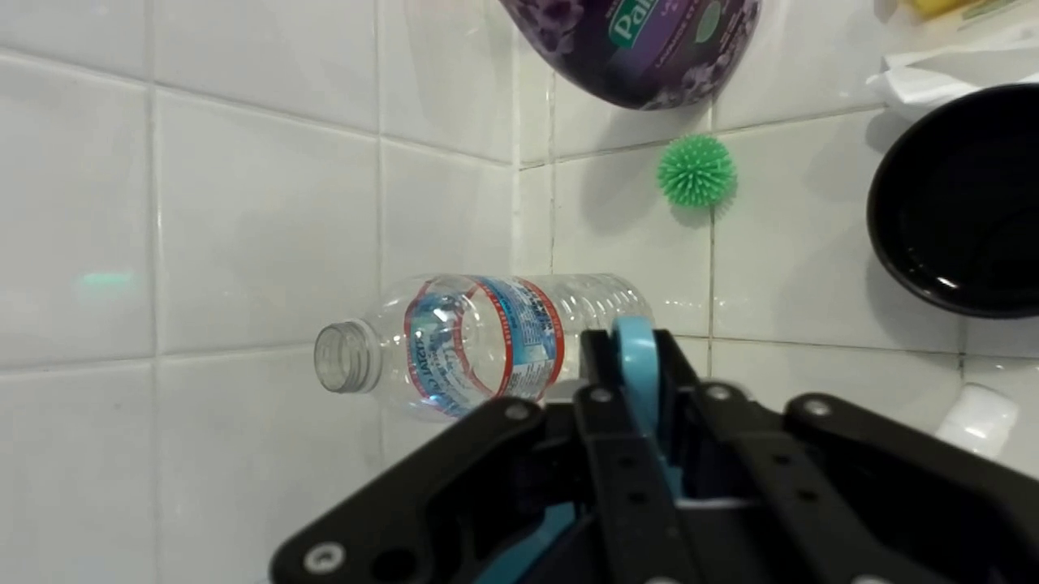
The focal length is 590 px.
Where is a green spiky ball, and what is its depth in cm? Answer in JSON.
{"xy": [697, 171], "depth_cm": 30.3}
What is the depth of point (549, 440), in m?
0.12
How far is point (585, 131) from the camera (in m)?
0.38
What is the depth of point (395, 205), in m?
0.34
